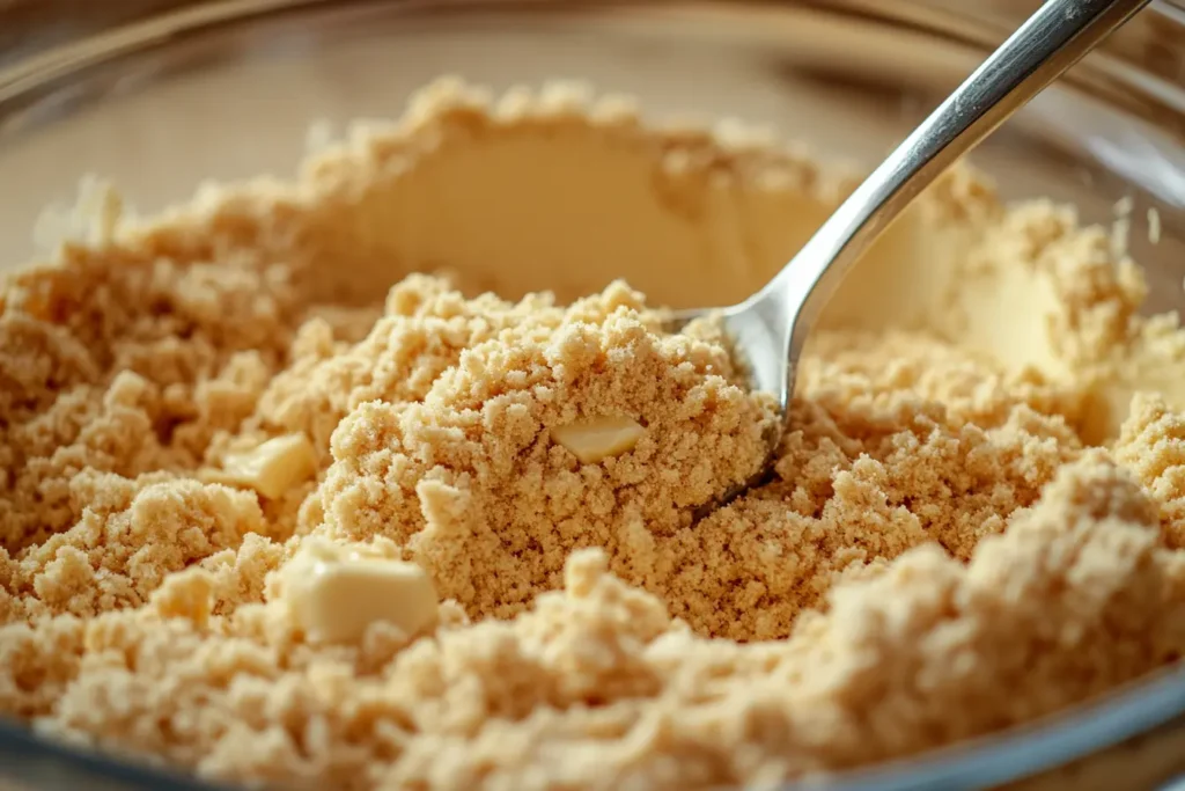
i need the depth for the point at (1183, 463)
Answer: 20.8 centimeters
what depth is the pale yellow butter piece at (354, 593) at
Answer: 17.7 centimeters
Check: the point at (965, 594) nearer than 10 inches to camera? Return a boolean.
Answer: true
